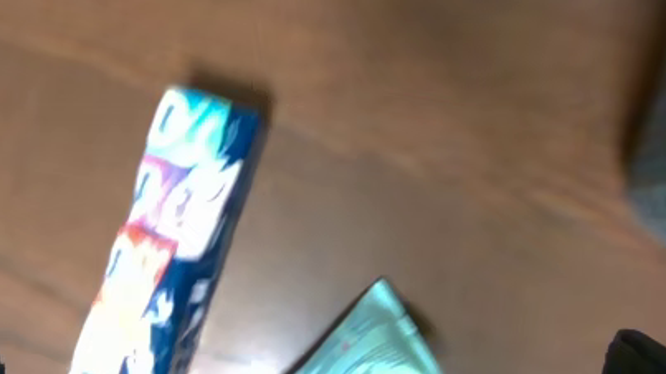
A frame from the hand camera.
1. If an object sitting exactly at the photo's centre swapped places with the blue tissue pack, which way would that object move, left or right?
Left.
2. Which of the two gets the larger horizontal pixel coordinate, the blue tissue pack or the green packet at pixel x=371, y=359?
The green packet.
